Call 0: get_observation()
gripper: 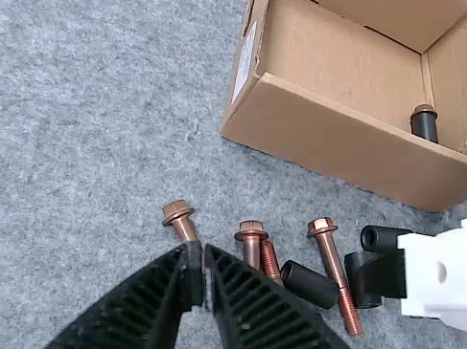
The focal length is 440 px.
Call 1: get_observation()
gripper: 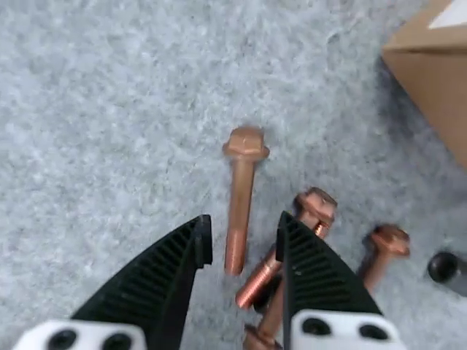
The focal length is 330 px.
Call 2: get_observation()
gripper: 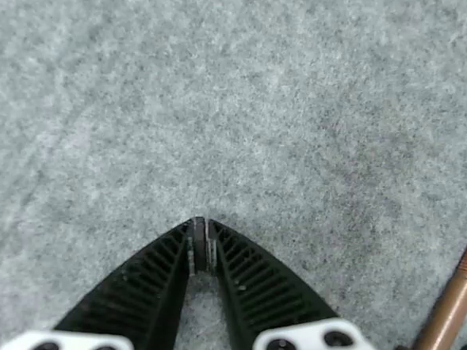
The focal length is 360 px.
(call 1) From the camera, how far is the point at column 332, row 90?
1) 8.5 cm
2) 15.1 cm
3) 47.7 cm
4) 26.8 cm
2) 15.1 cm
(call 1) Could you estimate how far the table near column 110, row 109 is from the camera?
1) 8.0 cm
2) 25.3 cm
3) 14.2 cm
3) 14.2 cm
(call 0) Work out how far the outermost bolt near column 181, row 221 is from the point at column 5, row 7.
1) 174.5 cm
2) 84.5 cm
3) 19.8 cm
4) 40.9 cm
3) 19.8 cm
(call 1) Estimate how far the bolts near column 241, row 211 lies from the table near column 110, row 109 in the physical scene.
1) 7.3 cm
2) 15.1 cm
1) 7.3 cm
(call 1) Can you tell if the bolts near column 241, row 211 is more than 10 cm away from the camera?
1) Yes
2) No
1) Yes
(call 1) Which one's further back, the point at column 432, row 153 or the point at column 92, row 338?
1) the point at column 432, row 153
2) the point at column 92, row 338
1) the point at column 432, row 153
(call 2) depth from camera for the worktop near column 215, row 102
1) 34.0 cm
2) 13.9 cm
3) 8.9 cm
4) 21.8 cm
2) 13.9 cm
